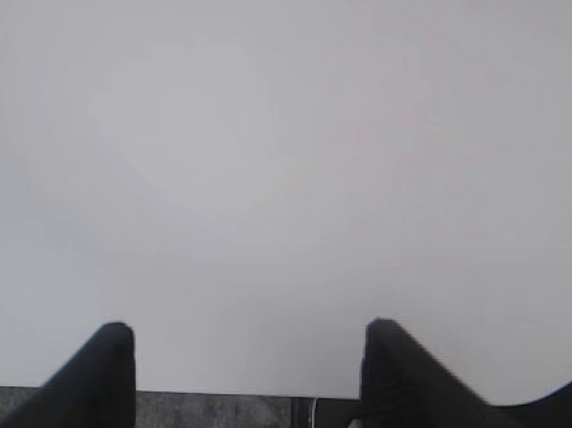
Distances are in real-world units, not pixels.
the spot at [187, 260] → the spot at [414, 205] length:
118 mm.
camera depth of the spot at [414, 205]:
329 mm.
depth reading for the spot at [31, 294]:
326 mm.
depth at the spot at [187, 260]:
327 mm.
Distance (the spot at [31, 294], the spot at [76, 189]):
59 mm.
depth of the spot at [13, 319]:
326 mm.
the spot at [247, 339] observed depth:
326 mm.
distance the spot at [247, 339] to the spot at [419, 63]:
165 mm.
